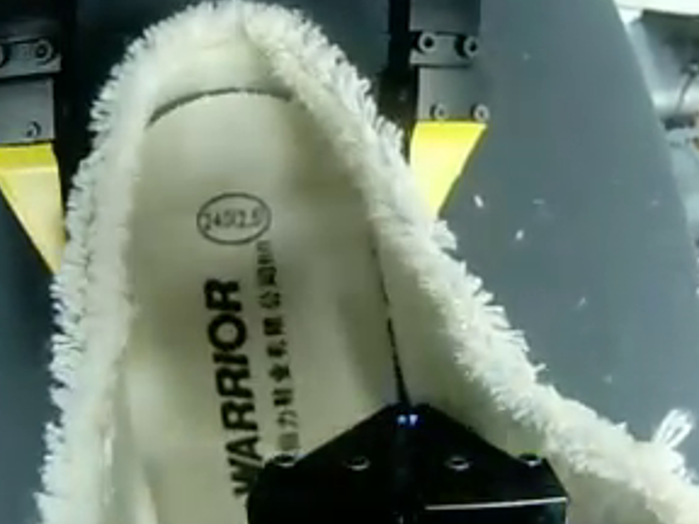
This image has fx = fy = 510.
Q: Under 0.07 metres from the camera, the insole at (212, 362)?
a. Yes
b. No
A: b
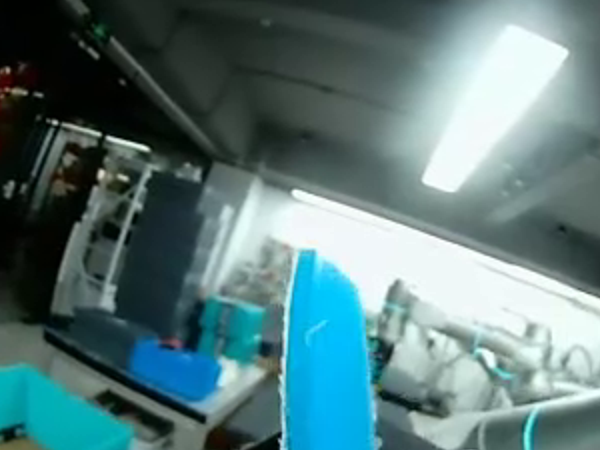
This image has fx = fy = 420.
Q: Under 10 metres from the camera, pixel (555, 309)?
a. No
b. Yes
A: b
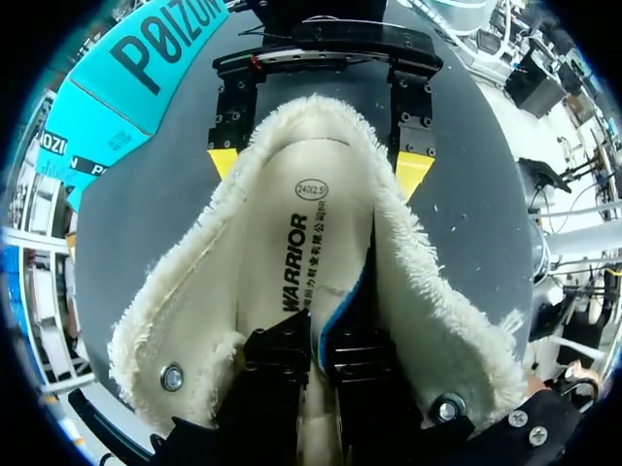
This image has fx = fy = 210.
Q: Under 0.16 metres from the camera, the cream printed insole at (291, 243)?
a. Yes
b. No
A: a
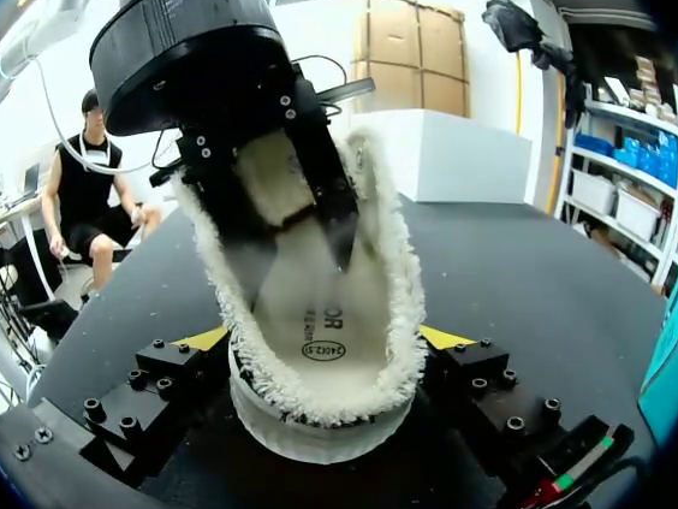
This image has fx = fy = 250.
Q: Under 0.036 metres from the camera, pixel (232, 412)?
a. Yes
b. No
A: b
